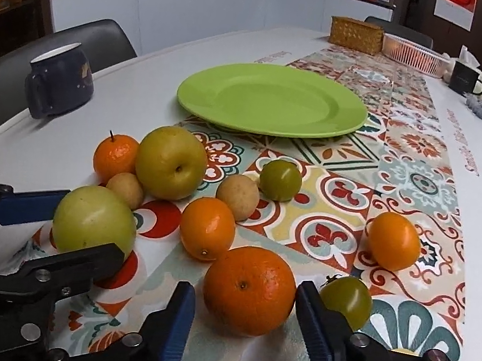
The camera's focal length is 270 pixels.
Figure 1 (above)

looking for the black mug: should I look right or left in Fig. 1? Left
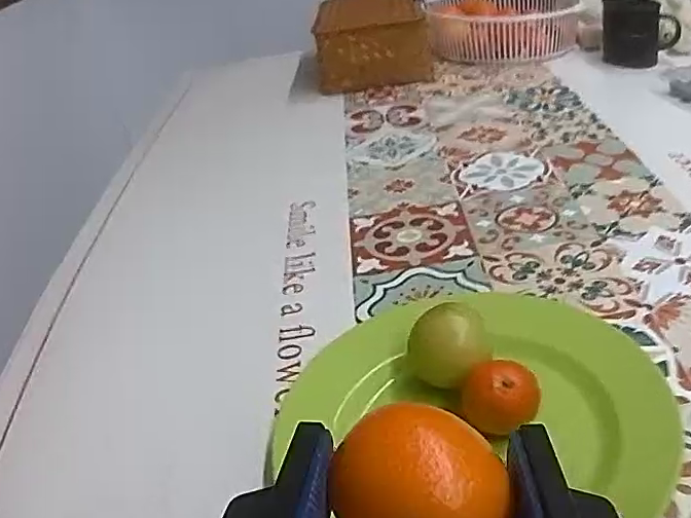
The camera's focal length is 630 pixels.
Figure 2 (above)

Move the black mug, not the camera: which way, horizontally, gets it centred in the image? Left
